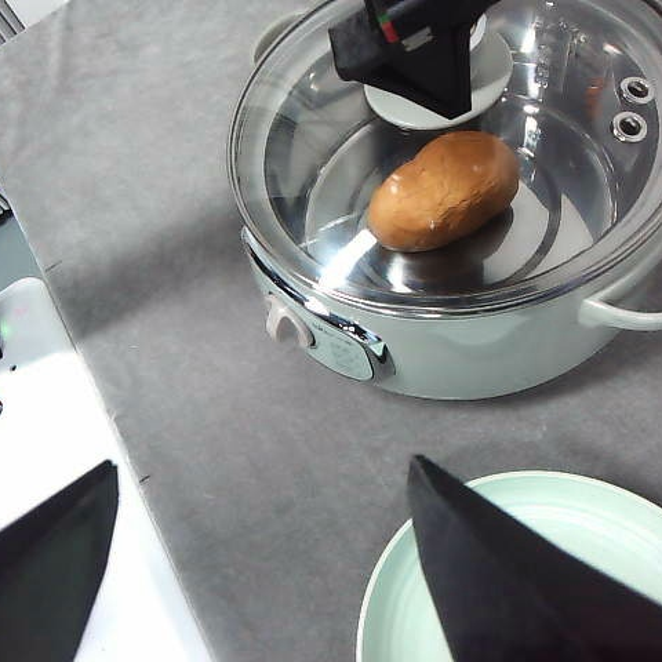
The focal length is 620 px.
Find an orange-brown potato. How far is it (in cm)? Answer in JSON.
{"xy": [442, 189], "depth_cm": 36.0}
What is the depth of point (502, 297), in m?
0.285
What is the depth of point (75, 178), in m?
0.595
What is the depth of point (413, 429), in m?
0.407
